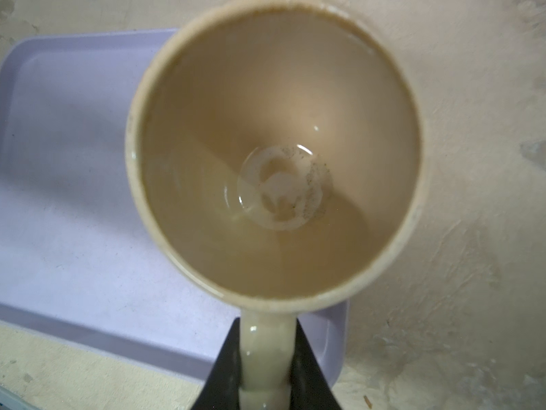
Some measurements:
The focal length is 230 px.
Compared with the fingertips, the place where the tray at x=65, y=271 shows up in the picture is higher.
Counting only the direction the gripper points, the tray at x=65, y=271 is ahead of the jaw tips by 8.0 centimetres.
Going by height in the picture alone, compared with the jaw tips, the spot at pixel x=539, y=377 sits lower.
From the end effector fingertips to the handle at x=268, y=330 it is 2.9 centimetres.
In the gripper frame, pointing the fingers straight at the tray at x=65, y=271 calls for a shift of 15.7 centimetres left and 4.1 centimetres down.
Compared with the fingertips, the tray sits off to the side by 15.7 centimetres left.
